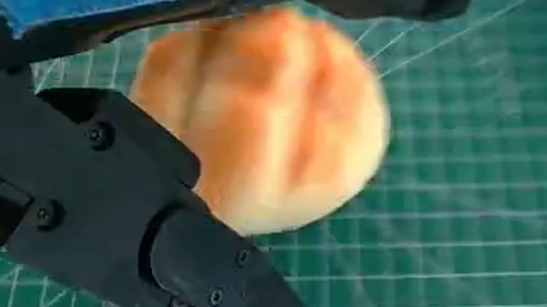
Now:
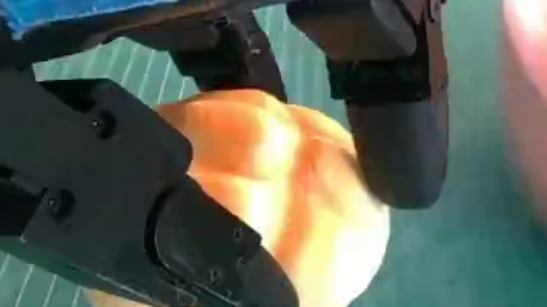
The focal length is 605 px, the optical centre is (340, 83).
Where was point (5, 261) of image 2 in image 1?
hidden
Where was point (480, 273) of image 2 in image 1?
[526, 21]
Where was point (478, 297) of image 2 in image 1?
[524, 43]
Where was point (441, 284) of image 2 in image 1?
[484, 33]
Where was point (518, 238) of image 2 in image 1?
out of view
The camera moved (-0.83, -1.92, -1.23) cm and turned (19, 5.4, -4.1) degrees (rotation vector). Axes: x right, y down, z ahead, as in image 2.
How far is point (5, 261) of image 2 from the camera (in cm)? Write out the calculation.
In image 1: hidden, so can't triangulate
Depth by eye ≈ 21.9 cm
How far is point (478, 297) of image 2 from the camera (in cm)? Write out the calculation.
In image 1: (524, 43)
Lens distortion: small
Without the rotation = (524, 43) rotated by (-19, -5.4, 4.1) degrees = (464, 258)
Disparity in y = 258 - 297 = -39 px
Pixels from centre = 258 - 83 = 175 px
Depth = (focal length × move down - pixels from centre × move ahead) / disparity = (605 × (-1.92) - 175 × (-1.23)) / (-39) = (-1161.6 - (-215.25)) / (-39) = -946.35 / (-39) = 24.3 cm
